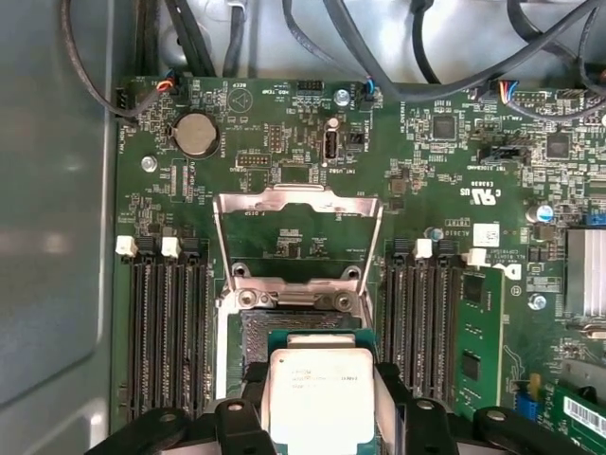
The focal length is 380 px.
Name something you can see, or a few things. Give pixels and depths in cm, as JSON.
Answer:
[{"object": "silver-frame cpu cover", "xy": [298, 201], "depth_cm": 18.4}]

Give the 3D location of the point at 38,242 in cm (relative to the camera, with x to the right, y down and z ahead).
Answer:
(-9.5, 0.4, 13.5)

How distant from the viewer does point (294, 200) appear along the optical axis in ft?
0.603

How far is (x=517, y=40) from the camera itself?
201 mm

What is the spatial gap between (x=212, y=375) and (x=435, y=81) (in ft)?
0.608

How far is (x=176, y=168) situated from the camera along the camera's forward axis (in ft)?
0.609

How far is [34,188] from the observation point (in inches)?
5.21

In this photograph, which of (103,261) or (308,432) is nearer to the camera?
(308,432)

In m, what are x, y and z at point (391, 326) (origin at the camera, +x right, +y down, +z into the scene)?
(0.044, 0.046, 0.184)

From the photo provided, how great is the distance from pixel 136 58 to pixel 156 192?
75 millimetres

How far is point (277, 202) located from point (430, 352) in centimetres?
10.4

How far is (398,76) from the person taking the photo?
19.8cm

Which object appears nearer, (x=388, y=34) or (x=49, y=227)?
(x=49, y=227)

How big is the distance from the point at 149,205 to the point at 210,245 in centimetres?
3.7

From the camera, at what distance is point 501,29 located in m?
0.202

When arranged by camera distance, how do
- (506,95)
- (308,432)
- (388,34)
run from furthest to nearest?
(388,34), (506,95), (308,432)

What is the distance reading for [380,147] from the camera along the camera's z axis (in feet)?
0.612

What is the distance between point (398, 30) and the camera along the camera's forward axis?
198mm
